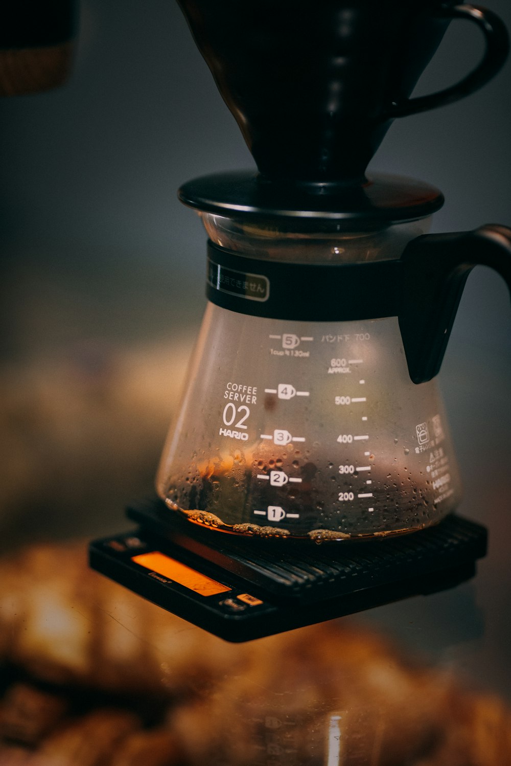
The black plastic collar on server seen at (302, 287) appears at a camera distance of 0.622 m.
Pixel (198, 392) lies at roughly 0.667 m from the camera.
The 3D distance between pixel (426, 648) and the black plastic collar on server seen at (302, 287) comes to 0.160 m.
